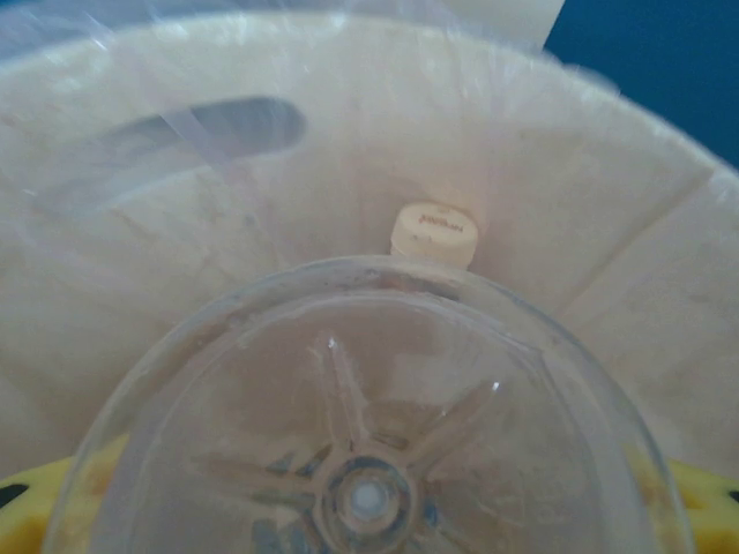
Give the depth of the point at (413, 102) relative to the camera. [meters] 0.143 meters
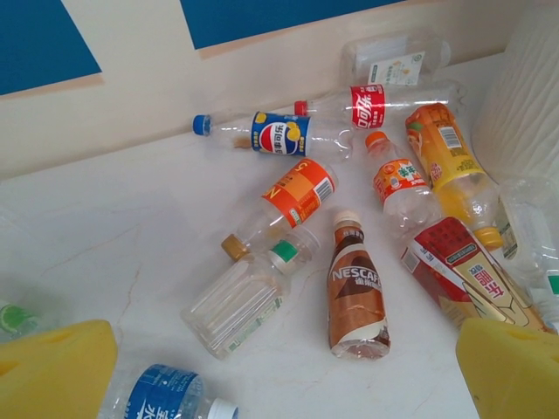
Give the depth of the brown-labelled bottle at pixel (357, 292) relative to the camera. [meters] 0.326 meters
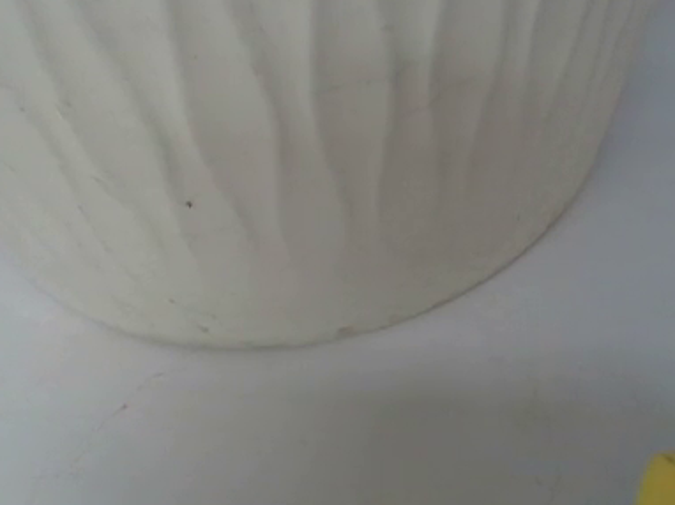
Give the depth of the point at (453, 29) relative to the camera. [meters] 0.101 meters
